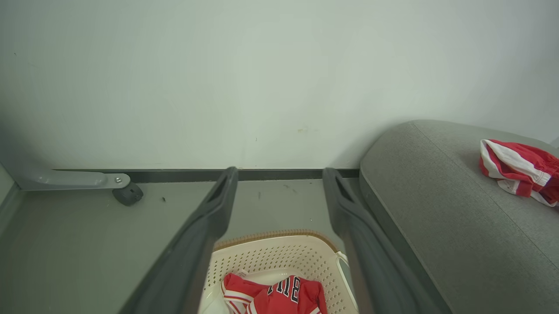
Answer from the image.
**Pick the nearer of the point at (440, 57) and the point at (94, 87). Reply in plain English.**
Between the point at (440, 57) and the point at (94, 87), the one more in the foreground is the point at (94, 87).

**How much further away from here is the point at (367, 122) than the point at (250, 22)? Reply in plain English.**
Compared with the point at (250, 22), the point at (367, 122) is farther from the lens by 27.9 cm.

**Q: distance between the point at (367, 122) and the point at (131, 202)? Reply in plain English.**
The Euclidean distance from the point at (367, 122) to the point at (131, 202) measures 70.0 cm.

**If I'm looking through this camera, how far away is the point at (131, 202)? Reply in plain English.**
The distance from the camera to the point at (131, 202) is 51.2 cm.

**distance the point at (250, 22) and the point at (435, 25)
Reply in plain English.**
The straight-line distance between the point at (250, 22) and the point at (435, 25) is 43.4 cm.

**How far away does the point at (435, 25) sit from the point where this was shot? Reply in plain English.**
The range from the camera to the point at (435, 25) is 46.8 cm.

